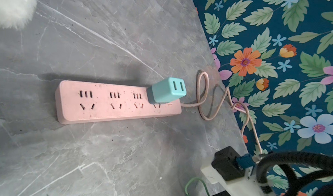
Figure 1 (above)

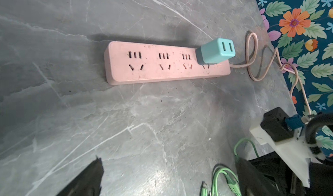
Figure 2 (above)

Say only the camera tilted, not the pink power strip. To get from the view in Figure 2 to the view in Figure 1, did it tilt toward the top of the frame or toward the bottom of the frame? toward the top of the frame
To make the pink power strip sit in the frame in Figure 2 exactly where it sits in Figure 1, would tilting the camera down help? no
